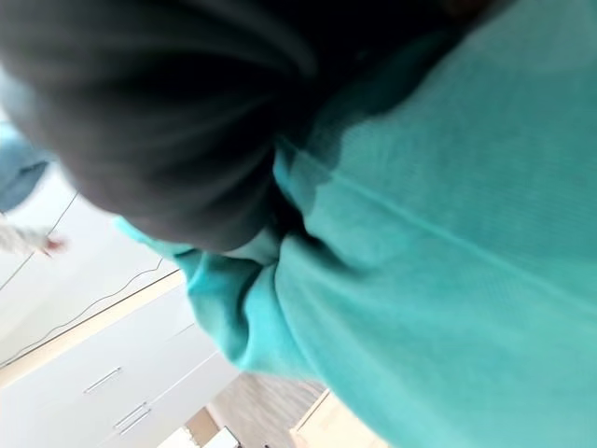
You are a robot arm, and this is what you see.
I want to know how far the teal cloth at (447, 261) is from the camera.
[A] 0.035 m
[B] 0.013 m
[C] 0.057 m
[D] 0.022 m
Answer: C
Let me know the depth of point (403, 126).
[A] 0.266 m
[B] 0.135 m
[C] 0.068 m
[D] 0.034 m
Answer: C
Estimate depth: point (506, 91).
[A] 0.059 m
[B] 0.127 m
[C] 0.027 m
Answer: A
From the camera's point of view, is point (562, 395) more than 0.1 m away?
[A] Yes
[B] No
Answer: B
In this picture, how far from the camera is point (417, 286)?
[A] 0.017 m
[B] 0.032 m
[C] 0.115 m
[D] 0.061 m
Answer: D
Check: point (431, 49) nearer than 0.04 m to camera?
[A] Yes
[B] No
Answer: B
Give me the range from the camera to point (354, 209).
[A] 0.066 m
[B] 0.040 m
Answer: A
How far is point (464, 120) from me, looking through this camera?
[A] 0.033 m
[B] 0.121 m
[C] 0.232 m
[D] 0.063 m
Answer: D
